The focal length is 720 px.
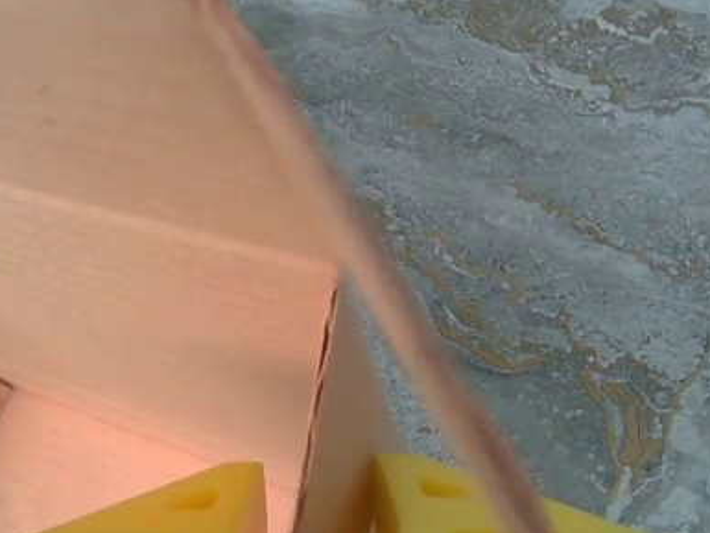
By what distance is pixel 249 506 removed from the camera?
0.081m

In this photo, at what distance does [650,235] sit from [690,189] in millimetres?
19

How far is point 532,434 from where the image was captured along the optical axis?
20.8cm

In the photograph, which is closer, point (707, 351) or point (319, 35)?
point (707, 351)

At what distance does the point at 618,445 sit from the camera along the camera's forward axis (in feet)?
0.659

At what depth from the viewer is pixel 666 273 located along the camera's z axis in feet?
0.705

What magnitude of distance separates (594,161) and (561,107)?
0.024 meters

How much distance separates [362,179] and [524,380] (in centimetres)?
8.9

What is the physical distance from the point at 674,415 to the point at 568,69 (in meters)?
0.120

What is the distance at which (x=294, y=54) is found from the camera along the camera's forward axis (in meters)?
0.288

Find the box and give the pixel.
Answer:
(34, 255)

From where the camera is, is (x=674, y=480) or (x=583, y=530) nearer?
(x=583, y=530)

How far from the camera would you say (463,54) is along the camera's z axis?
0.870 ft

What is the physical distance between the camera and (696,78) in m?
0.236

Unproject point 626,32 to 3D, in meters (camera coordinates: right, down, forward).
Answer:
(0.094, -0.081, 0.250)

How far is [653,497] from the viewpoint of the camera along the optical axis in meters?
0.194

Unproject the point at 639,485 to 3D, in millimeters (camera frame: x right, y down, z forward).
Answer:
(74, 57, 196)

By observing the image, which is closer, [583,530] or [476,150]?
[583,530]
